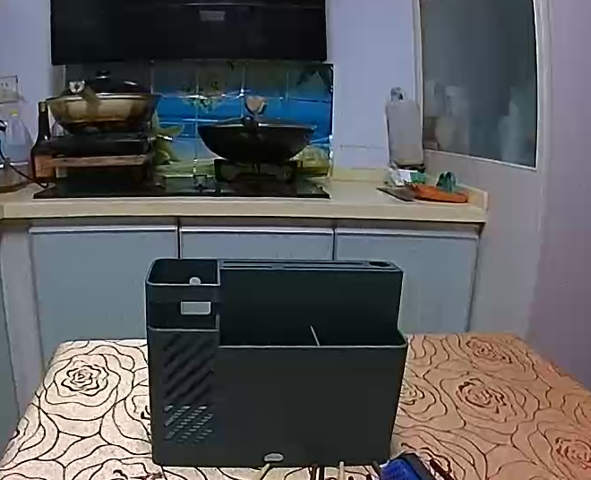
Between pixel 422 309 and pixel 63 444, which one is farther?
pixel 422 309

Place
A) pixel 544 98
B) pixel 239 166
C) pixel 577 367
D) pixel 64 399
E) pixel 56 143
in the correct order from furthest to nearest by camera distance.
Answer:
pixel 239 166, pixel 56 143, pixel 577 367, pixel 544 98, pixel 64 399

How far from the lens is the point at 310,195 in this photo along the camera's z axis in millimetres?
1379

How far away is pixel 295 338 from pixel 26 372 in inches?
43.79

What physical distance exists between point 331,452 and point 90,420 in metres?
0.237

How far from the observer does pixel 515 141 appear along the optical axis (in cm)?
120.1

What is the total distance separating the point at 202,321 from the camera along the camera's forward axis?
0.412 m

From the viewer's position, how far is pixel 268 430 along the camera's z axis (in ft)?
1.437

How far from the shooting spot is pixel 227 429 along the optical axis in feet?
1.422

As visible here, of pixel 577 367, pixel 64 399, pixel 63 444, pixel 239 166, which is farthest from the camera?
pixel 239 166

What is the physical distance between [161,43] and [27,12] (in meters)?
0.509

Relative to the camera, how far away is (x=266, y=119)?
4.758 ft

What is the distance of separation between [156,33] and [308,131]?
57.0cm

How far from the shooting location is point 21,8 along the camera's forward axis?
62.95 inches

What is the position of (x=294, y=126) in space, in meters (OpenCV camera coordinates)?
(0.004, -0.300, 1.455)

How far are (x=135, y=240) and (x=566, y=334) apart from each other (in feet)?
3.366

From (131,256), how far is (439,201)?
78.7cm

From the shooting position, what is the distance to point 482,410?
56.7 cm

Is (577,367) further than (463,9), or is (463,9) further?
(463,9)

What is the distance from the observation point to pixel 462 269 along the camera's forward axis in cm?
137.7

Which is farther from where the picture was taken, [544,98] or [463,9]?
[463,9]

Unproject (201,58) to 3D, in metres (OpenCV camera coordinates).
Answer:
(-0.266, -0.560, 1.621)

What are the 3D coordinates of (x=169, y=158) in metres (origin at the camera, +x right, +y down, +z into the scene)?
(-0.406, -0.271, 1.779)
